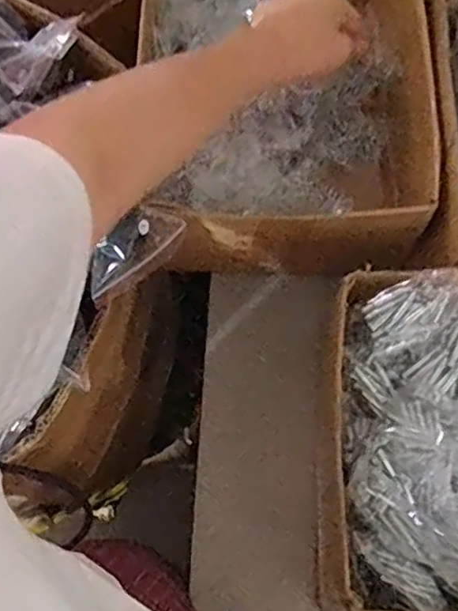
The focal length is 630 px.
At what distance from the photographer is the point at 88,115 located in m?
0.371

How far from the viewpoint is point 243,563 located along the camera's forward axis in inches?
19.57

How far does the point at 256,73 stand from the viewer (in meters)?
0.479

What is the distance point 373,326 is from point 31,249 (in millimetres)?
287

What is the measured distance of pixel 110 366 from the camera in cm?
52.0

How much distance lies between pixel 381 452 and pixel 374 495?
31 mm

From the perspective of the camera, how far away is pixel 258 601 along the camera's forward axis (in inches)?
19.14

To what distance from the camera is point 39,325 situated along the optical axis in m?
0.292

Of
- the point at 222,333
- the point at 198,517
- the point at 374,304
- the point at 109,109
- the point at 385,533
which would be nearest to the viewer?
the point at 109,109

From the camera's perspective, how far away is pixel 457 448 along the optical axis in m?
0.445

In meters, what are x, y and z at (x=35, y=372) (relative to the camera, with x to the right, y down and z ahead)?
(-0.097, 0.034, 0.310)

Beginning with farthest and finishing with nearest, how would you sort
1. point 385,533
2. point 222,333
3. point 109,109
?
point 222,333 > point 385,533 > point 109,109

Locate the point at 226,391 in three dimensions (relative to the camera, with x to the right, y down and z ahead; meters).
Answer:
(-0.003, 0.078, 0.568)

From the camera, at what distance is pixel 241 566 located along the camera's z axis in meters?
0.496

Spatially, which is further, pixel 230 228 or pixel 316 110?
pixel 316 110

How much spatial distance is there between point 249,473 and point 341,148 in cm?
33.2

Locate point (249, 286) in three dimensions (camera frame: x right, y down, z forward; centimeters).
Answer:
(2.0, -1.8, 60.3)

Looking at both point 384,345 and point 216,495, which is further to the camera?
point 216,495

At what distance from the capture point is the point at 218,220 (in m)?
0.502

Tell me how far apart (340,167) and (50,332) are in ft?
1.332

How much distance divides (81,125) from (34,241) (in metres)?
0.128

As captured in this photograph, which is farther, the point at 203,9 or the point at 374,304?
the point at 203,9

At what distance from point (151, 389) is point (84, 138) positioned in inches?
20.84
